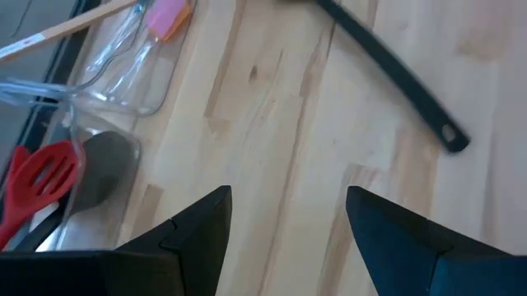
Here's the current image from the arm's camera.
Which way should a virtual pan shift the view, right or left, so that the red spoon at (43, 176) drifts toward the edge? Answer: right
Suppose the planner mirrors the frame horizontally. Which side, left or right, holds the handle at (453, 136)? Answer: left
